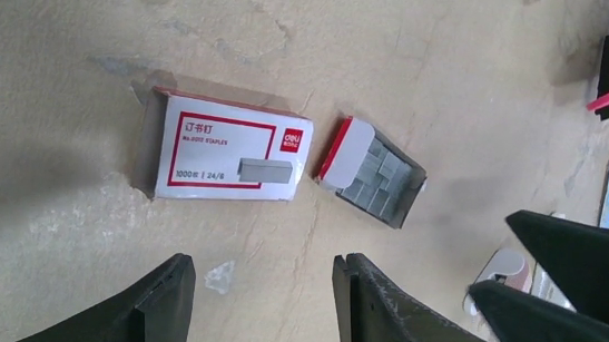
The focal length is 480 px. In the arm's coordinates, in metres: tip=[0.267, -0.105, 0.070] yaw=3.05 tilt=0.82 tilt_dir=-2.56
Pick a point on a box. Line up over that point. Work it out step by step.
Box: at (370, 172)
Going straight down, the gripper lands at: (178, 203)
Offset right in the image ≈ 0.105 m
Offset up in the image ≈ -0.007 m (as if seen from straight overhead; perspective puts the point's pixel above the landing spot)
Image right, in the arm's axes = (cos(yaw), sin(yaw)) = (cos(3.05), sin(3.05)) = (-0.996, 0.091)
Image up, in the arm's axes = (-sin(yaw), cos(yaw)) = (-0.091, -0.996)
Move = offset right × image right + offset up × image up = 0.105 × (-0.996, 0.091) + (-0.007) × (-0.091, -0.996) = (-0.104, 0.017) m
Target = tip + move = (0.267, -0.105) + (-0.104, 0.017) = (0.163, -0.088) m
Length of the move = √((-0.104)² + 0.017²) = 0.105 m
Already lined up (within 0.02 m)? 0.105 ≥ 0.02, so no
